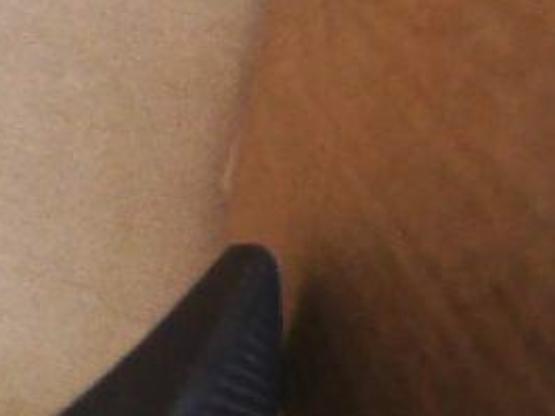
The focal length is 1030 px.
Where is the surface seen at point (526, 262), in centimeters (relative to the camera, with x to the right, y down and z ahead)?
(2.0, 0.4, 8.2)

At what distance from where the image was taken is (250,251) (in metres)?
0.12

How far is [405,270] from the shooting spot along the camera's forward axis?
4.10 inches

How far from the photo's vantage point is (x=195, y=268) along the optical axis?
0.20 meters

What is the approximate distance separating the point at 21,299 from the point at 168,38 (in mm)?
59

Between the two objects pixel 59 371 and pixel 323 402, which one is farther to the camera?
pixel 59 371

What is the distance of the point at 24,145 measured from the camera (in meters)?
0.20

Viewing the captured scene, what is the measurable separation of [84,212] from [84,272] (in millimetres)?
12

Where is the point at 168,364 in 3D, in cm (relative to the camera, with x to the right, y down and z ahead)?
(-0.9, 1.3, 9.5)

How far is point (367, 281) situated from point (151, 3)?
3.47 inches

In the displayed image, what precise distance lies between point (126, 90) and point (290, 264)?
6.3cm

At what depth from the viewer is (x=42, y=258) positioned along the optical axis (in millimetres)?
205

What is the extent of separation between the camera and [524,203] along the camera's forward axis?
0.273ft

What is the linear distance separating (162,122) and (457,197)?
105mm

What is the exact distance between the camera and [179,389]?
3.59 inches

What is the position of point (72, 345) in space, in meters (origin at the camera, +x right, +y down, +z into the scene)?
(-0.038, 0.025, 0.210)

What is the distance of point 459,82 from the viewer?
0.10m

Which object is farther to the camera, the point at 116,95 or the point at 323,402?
the point at 116,95

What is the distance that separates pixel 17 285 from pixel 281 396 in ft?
0.30

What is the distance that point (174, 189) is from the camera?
0.20 m
